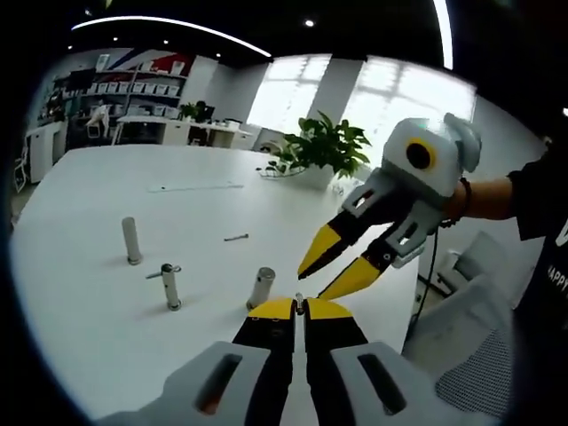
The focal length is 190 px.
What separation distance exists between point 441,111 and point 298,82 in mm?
2631

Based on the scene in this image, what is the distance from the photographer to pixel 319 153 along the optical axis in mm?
778

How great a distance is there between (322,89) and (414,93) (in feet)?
4.832

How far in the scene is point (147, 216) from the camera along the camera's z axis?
0.276 metres

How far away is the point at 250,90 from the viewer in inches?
149.32

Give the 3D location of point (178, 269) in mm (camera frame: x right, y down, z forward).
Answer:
(-116, 52, 156)

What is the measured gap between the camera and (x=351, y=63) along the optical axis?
2.180 m

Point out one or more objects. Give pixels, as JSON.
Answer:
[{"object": "counter", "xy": [80, 293]}]

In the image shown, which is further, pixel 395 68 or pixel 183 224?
pixel 395 68

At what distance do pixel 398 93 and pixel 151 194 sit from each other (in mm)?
2900

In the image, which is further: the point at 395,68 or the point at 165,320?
the point at 395,68

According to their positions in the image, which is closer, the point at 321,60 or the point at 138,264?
the point at 138,264

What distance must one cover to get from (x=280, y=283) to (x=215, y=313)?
11.3cm

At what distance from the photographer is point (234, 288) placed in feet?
0.755

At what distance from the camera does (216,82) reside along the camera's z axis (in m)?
3.888

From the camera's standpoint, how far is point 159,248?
9.06 inches

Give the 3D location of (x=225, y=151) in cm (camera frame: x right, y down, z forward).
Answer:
(-41.3, -38.5, 101.2)

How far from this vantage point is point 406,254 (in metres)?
0.127
